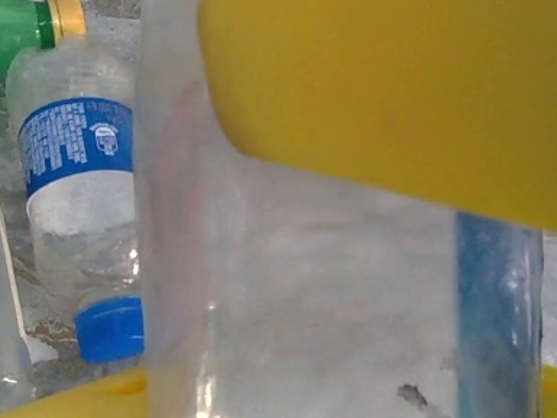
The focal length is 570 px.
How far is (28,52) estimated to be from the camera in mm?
290

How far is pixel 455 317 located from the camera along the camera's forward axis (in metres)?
0.062

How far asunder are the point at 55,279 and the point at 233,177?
0.207 metres

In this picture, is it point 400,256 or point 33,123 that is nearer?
point 400,256

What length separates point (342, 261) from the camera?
0.064 metres

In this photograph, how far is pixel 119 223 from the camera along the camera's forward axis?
0.811 feet

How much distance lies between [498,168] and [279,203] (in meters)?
0.033

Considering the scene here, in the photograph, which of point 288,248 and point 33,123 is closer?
point 288,248

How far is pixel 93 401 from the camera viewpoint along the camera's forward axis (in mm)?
79

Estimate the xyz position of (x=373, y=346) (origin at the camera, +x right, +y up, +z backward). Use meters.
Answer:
(0.011, -0.015, -0.063)

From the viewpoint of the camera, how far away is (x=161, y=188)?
0.068 metres

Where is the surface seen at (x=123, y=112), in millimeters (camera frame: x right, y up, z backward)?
(-74, 47, -277)

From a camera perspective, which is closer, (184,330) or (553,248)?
(184,330)

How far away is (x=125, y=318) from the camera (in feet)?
0.786

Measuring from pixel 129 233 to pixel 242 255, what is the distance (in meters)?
0.193

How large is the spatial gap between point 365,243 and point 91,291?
0.203 metres

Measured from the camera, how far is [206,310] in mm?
64

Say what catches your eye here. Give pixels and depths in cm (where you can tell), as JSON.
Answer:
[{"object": "clear bottle", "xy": [324, 334]}, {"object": "blue-labelled bottle", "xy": [80, 177], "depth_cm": 24.9}, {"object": "yellow block", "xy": [470, 31], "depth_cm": 3.2}]
